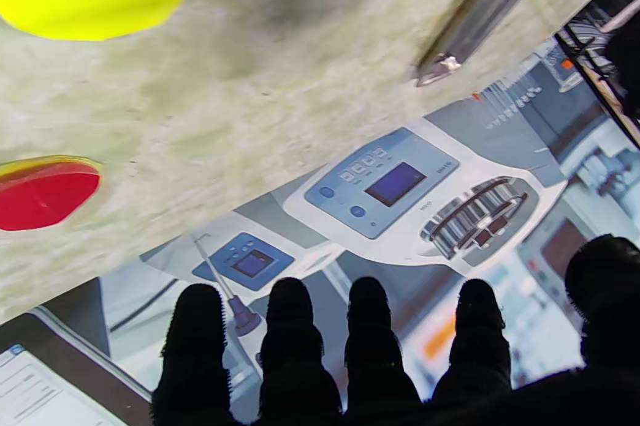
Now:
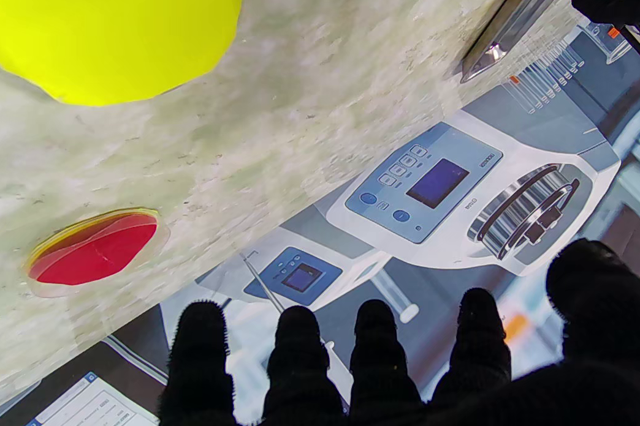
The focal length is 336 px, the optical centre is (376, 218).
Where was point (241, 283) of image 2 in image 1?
[189, 264]
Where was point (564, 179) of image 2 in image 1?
[514, 191]
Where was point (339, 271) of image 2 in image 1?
[292, 260]
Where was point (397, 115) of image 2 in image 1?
[356, 111]
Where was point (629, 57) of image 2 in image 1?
[580, 88]
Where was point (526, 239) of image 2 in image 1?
[474, 243]
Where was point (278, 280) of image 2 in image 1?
[228, 264]
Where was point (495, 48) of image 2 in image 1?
[450, 60]
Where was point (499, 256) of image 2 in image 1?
[448, 257]
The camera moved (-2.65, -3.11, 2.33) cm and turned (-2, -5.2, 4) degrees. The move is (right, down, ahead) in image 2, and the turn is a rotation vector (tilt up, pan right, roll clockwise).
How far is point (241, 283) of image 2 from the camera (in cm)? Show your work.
Match in image 1: (189, 264)
Lens distortion: small
Without the rotation = (189, 264) rotated by (2, 5.2, -4) degrees = (231, 262)
Shift in y = 262 - 283 = -21 px
Pixels from centre = 262 - 218 = 44 px
Depth = (focal length · move down - pixels from centre · move ahead) / shift = (336 · (-3.11) - 44 · 2.33) / (-21) = (-1044.96 - 102.52) / (-21) = -1147.48 / (-21) = 54.6 cm
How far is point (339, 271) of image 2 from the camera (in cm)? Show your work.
Match in image 1: (292, 260)
Lens distortion: small
Without the rotation = (292, 260) rotated by (2, 5.2, -4) degrees = (327, 252)
Shift in y = 252 - 271 = -19 px
Pixels from centre = 252 - 218 = 34 px
Depth = (focal length · move down - pixels from centre · move ahead) / shift = (336 · (-3.11) - 34 · 2.33) / (-19) = (-1044.96 - 79.22) / (-19) = -1124.18 / (-19) = 59.2 cm
